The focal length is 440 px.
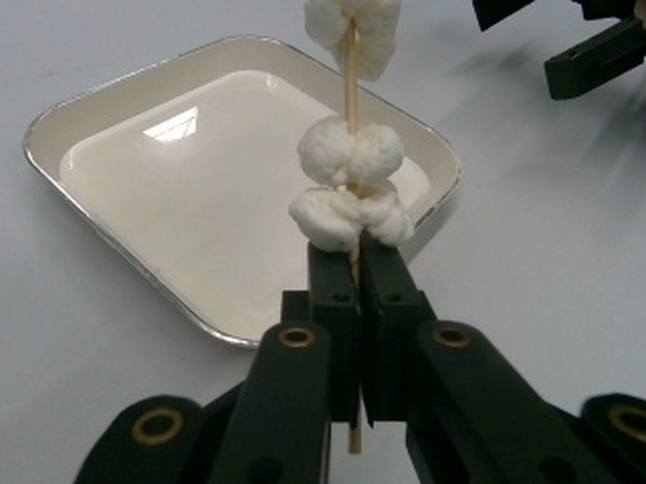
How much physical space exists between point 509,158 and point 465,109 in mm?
46

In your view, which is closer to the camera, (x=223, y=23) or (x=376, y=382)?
(x=376, y=382)

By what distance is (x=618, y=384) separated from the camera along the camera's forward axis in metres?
0.171

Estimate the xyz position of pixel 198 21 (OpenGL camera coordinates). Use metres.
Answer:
(-0.083, 0.147, -0.286)

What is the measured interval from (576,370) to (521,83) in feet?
0.697

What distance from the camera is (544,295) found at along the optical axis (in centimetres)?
19.2

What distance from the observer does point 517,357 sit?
6.72 inches

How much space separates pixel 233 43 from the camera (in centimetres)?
24.2

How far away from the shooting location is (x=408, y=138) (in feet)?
0.745

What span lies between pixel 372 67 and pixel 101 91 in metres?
0.137

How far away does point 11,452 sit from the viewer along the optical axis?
0.119 metres

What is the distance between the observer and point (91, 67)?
235 millimetres

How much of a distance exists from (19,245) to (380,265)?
145 mm

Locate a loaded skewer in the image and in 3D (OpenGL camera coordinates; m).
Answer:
[352, 152], at (0.006, 0.020, -0.099)

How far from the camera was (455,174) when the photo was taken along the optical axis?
0.205 m

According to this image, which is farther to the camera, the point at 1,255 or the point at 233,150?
the point at 233,150

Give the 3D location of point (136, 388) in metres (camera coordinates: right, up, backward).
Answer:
(-0.060, -0.047, -0.137)

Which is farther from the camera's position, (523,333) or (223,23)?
(223,23)
